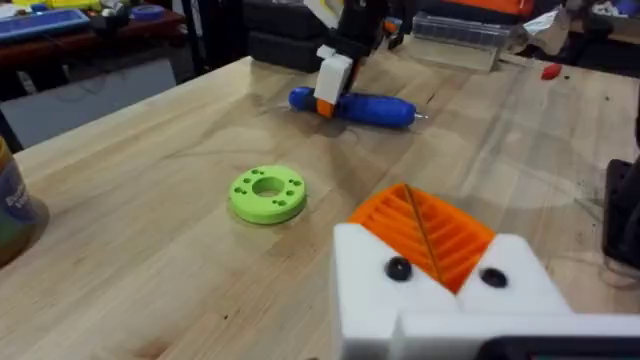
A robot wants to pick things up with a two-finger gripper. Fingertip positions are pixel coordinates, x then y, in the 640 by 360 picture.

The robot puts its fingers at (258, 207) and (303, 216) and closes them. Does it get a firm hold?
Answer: No

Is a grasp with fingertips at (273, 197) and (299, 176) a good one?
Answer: Yes

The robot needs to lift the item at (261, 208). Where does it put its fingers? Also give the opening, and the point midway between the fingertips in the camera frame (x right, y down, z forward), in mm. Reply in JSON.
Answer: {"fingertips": [[249, 237], [269, 194]], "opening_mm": 71, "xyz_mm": [-64, 35, 411]}

